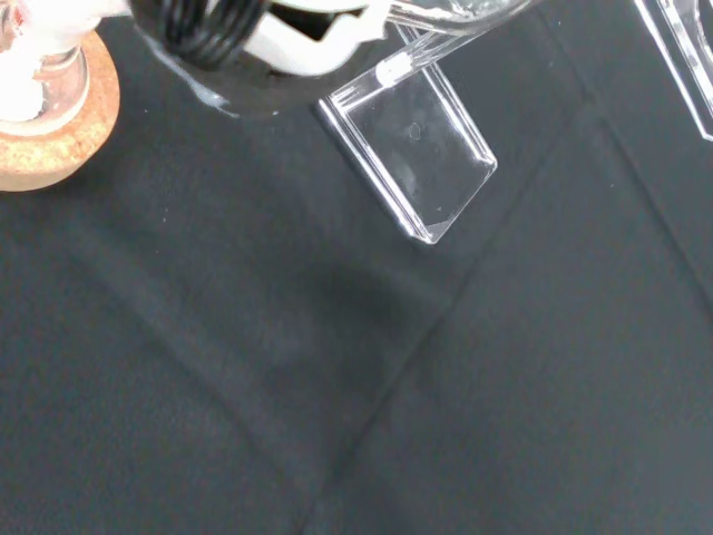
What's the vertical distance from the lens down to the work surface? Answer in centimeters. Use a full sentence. The camera is 30.0 centimeters above the work surface.
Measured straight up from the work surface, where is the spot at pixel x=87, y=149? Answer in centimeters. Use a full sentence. Measured up from the work surface, the spot at pixel x=87, y=149 is at 2.8 centimeters.
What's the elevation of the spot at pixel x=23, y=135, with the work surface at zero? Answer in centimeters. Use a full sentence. Measured up from the work surface, the spot at pixel x=23, y=135 is at 2.9 centimeters.
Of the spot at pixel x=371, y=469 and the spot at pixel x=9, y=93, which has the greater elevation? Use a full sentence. Of the spot at pixel x=371, y=469 and the spot at pixel x=9, y=93, the spot at pixel x=9, y=93 is higher.
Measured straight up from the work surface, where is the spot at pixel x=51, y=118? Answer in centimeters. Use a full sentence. The spot at pixel x=51, y=118 is 3.1 centimeters above the work surface.
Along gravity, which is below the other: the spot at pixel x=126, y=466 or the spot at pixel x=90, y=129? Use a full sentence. Of the spot at pixel x=126, y=466 and the spot at pixel x=90, y=129, the spot at pixel x=126, y=466 is lower.
